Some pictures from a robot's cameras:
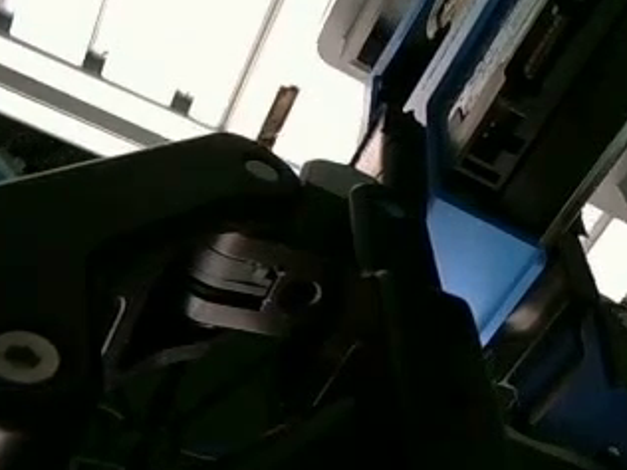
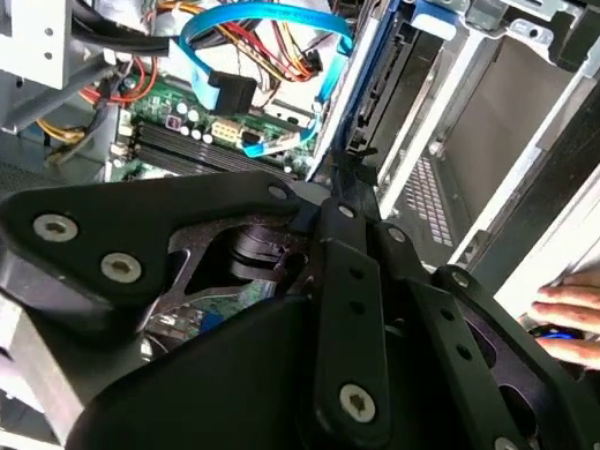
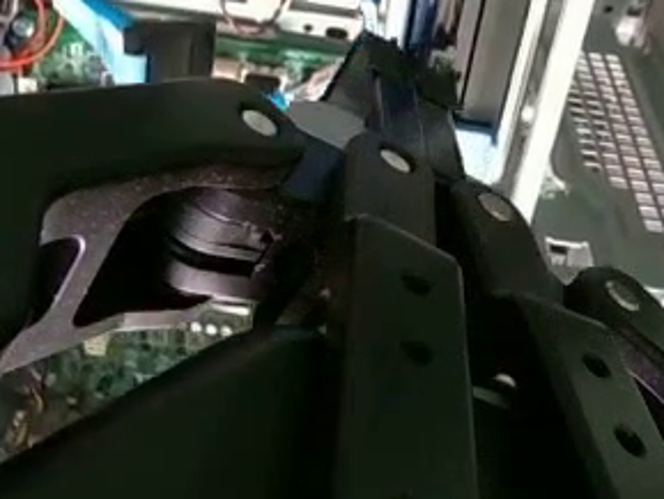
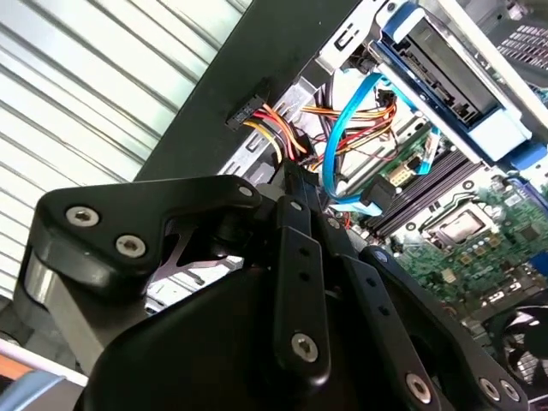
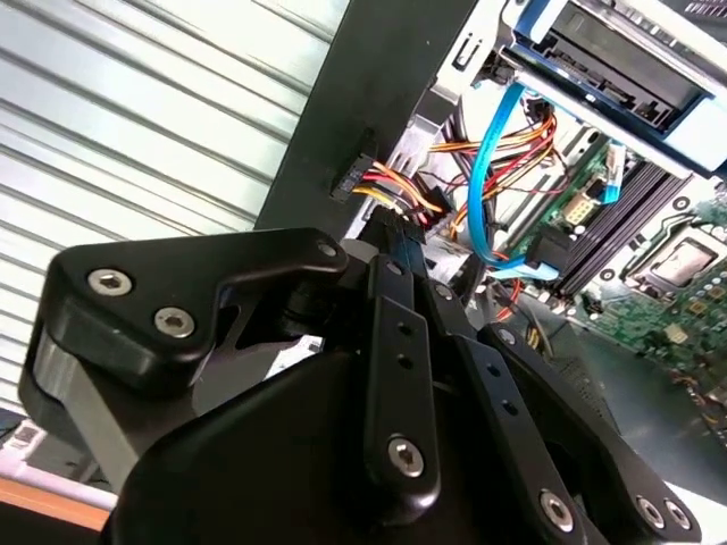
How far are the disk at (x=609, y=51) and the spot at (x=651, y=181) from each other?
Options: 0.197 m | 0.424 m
0.197 m
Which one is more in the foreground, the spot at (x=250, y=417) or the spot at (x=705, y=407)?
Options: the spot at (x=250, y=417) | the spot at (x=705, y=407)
the spot at (x=250, y=417)
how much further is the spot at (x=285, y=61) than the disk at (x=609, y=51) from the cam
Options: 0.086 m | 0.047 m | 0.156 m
0.156 m
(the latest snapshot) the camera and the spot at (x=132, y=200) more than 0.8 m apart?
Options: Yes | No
No
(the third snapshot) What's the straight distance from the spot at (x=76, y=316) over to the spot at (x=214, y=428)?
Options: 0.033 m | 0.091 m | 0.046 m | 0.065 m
0.033 m
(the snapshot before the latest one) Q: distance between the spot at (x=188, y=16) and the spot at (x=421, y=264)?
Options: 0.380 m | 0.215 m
0.380 m
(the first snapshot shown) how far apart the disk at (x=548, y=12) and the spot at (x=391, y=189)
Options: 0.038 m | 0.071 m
0.038 m
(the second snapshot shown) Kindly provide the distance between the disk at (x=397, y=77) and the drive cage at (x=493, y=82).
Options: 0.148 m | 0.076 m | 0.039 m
0.148 m
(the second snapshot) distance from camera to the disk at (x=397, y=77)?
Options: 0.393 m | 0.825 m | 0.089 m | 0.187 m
0.187 m
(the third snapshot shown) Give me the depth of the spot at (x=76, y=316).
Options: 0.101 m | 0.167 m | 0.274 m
0.101 m
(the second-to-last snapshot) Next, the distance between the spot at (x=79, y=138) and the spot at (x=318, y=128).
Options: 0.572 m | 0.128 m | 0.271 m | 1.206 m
0.271 m
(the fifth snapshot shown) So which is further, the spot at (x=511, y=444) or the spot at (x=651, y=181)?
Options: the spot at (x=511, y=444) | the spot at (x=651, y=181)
the spot at (x=651, y=181)
